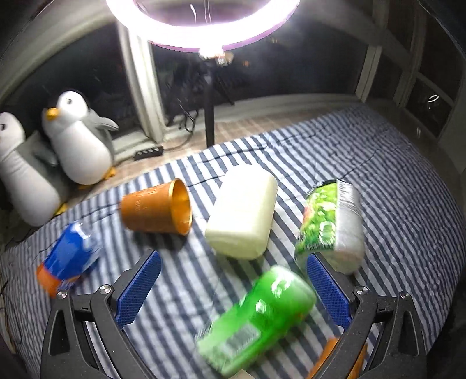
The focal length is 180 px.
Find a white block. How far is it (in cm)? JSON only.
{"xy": [243, 213], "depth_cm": 18.7}
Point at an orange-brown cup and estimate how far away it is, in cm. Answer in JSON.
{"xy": [157, 208], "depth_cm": 19.5}
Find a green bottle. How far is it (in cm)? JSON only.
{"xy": [256, 318], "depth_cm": 13.6}
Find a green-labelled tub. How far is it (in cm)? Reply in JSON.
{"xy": [332, 224], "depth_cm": 16.6}
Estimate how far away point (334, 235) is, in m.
0.159
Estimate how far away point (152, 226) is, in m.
0.202
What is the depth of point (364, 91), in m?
0.577
